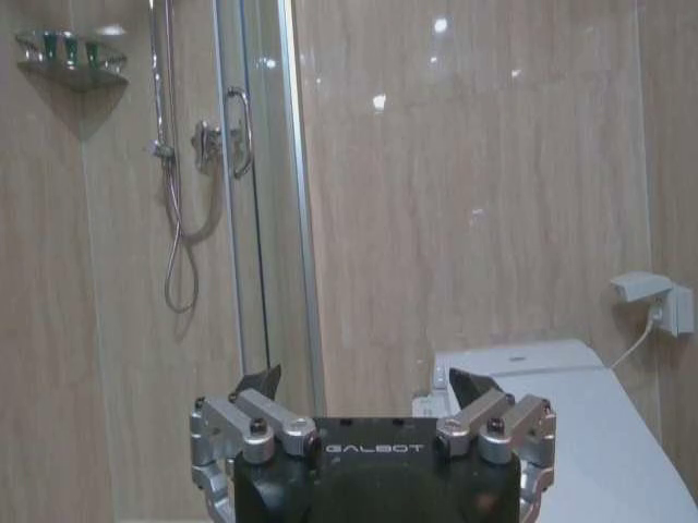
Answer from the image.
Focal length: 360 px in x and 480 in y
- Where along the depth axis is the spot at (171, 335), counting from the camera?
- 1.30 meters.
- What depth does the camera see the spot at (328, 308) at?
- 1.22 meters.
- distance from camera to the spot at (76, 125)?
- 1.32 meters.
- Tell me: the spot at (121, 491) or the spot at (658, 275), which is nearer the camera?
- The spot at (658, 275).
- Please compute the straight-line distance between the spot at (328, 308) and the spot at (105, 307).
- 0.87 meters.
- Based on this photo, what's the distance between the spot at (171, 335) and the spot at (76, 125)?
- 0.69 meters.
- What distance is there between the spot at (164, 243) and the spot at (121, 491)?
- 0.74 meters.
